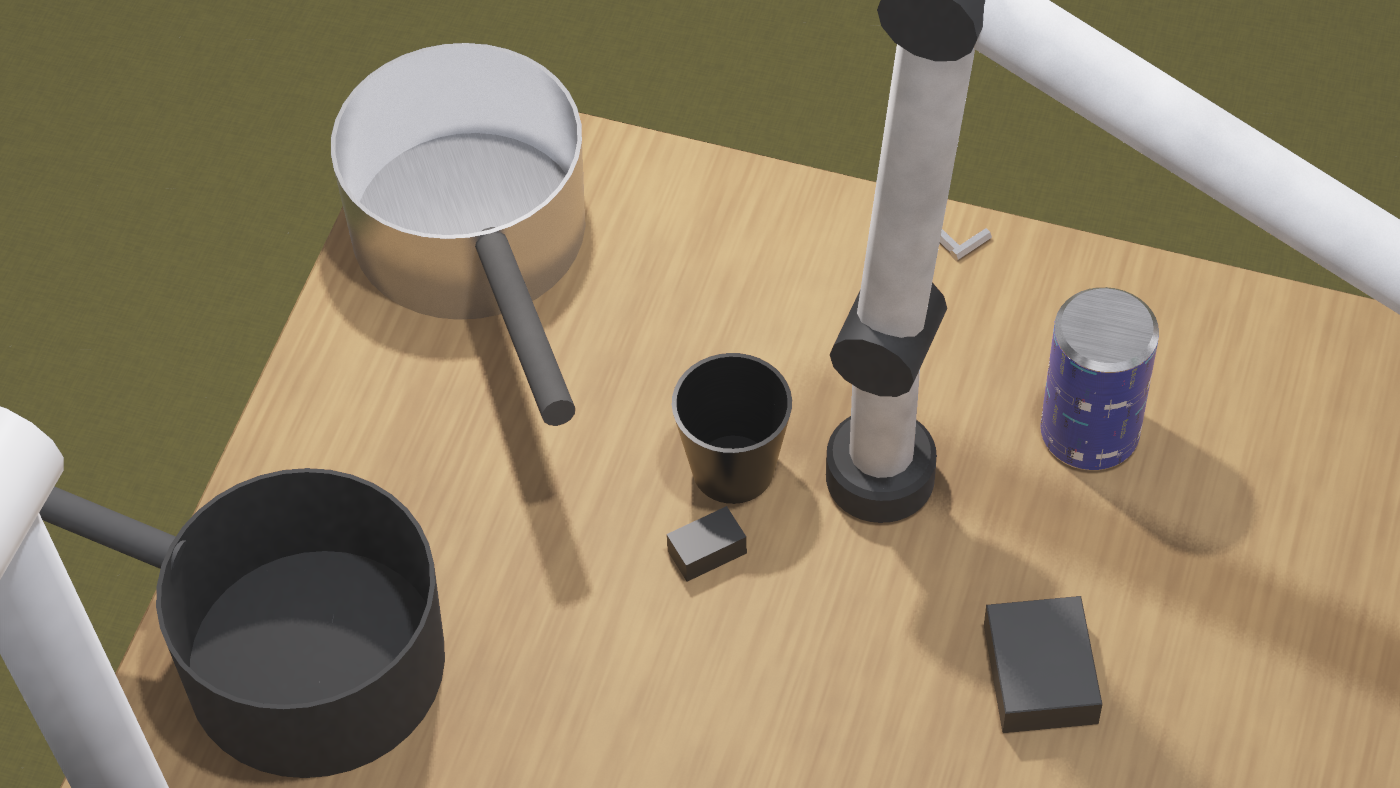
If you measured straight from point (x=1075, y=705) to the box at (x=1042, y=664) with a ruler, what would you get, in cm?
Straight line: 3 centimetres.
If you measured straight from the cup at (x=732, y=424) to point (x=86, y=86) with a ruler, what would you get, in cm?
Roughly 125 centimetres in a straight line.
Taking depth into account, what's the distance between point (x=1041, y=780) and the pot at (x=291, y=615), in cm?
Around 49 centimetres, point to point.
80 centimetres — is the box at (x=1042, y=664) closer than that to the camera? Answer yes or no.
no
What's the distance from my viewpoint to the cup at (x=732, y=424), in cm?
194 centimetres.
